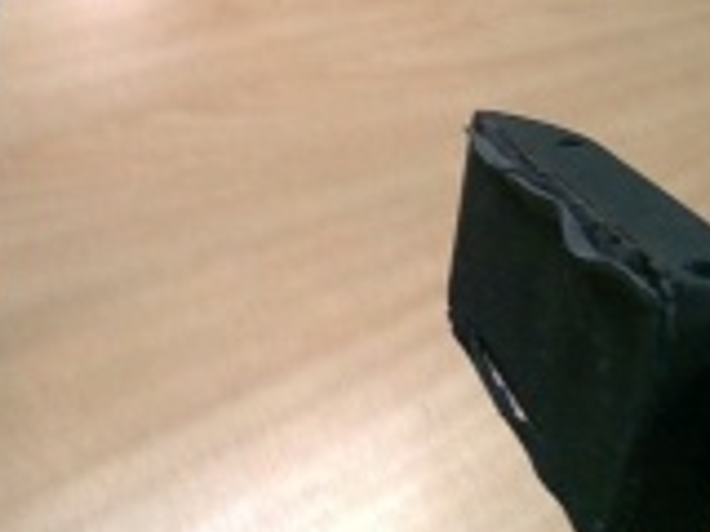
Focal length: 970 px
### which one is more distant the surface at (587,294) or the surface at (197,458)
The surface at (197,458)

### which one is more distant the surface at (303,126) or the surface at (508,90)
The surface at (508,90)

### Estimate depth: the surface at (281,472). Give it in cm.
22.9 cm

### From the surface at (508,90), how far is the surface at (477,449) in cm?
17.8 cm

### Estimate depth: the surface at (477,449). Give it in cm.
25.2 cm

